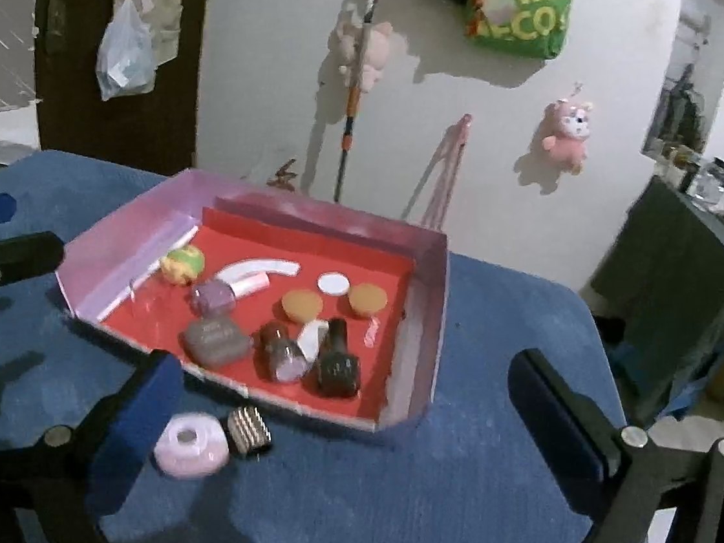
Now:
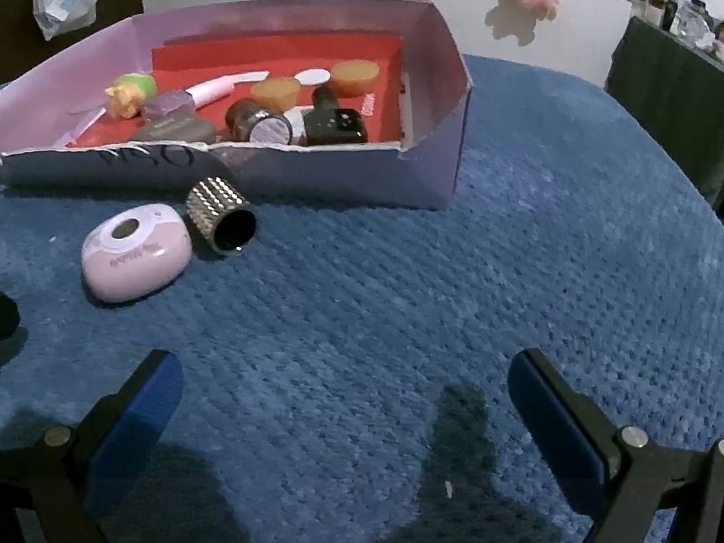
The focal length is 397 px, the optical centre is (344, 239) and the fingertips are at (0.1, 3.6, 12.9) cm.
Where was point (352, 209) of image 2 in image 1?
[338, 441]
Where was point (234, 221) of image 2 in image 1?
[260, 449]
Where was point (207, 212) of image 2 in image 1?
[243, 438]
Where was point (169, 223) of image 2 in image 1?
[216, 441]
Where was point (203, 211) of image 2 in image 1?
[241, 436]
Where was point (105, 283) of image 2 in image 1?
[170, 468]
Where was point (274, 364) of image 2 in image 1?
[271, 537]
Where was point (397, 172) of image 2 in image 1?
[372, 435]
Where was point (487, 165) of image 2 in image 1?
[446, 411]
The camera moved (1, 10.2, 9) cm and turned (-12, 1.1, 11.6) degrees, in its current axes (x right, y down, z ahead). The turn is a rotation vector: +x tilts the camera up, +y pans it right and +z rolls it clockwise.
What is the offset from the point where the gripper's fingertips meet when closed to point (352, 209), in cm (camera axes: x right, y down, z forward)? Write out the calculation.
Same point in image 1: (338, 441)
Lens distortion: too large to triangulate
Estimated depth ≈ 19.6 cm
Right of the camera = (x - centre x) * depth / focal length = (352 - 344) * 19.6 / 397 = 0.4 cm
Down from the camera = (y - centre y) * depth / focal length = (209 - 239) * 19.6 / 397 = -1.5 cm
Offset = (right, down, depth) - fingertips = (0.4, -1.5, 19.6) - (0.1, 3.6, 12.9) = (0.3, -5.1, 6.7) cm
Between the fingers? no
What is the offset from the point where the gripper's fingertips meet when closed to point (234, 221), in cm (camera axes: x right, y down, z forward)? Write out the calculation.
Same point in image 1: (260, 449)
Lens distortion: too large to triangulate
Estimated depth ≈ 17.9 cm
Right of the camera = (x - centre x) * depth / focal length = (234 - 344) * 17.9 / 397 = -5.0 cm
Down from the camera = (y - centre y) * depth / focal length = (221 - 239) * 17.9 / 397 = -0.8 cm
Offset = (right, down, depth) - fingertips = (-5.0, -0.8, 17.9) - (0.1, 3.6, 12.9) = (-5.1, -4.4, 5.0) cm
Between the fingers? no
